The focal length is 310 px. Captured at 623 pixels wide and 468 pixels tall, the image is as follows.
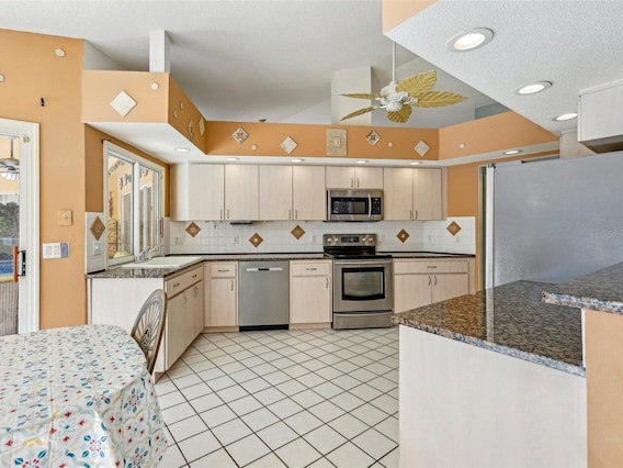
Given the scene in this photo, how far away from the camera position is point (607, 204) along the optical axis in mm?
1627

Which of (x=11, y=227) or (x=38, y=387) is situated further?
(x=11, y=227)

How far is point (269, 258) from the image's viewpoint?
3784 millimetres

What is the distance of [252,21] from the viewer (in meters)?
2.48

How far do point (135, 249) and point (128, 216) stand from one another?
37cm

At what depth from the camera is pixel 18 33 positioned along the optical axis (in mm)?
2230

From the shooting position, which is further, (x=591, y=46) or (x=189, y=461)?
(x=189, y=461)

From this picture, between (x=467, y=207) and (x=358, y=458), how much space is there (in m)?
3.62

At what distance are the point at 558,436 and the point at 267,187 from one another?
3566 millimetres

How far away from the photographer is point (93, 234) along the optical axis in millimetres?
2522

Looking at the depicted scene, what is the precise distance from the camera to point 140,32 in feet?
8.12

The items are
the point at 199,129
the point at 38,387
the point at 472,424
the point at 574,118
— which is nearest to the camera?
the point at 38,387

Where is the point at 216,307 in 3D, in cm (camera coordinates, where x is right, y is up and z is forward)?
(-115, -88, 366)

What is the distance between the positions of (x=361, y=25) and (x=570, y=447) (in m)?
3.03

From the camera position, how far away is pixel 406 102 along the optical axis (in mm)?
2489

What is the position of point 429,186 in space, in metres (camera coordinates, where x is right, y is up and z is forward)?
(1.66, 0.68, 4.48)

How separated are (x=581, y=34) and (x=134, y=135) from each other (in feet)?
10.1

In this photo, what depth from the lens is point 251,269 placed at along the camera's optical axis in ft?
12.3

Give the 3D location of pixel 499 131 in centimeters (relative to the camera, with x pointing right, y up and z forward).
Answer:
(208, 114, 354)

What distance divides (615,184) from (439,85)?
3272 millimetres

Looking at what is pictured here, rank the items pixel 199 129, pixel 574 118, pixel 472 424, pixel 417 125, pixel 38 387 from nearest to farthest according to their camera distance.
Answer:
1. pixel 38 387
2. pixel 472 424
3. pixel 574 118
4. pixel 199 129
5. pixel 417 125

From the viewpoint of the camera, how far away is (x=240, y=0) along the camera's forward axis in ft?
7.26

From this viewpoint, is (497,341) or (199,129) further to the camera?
(199,129)
